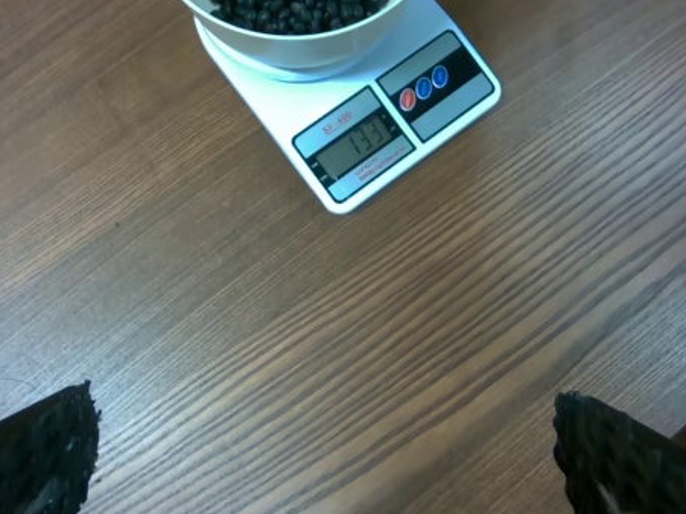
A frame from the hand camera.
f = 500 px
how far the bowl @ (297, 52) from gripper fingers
approx. 8.9 inches
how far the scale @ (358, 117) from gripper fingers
approx. 10.5 inches
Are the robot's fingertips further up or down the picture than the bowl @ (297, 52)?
down
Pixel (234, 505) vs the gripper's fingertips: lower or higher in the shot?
lower
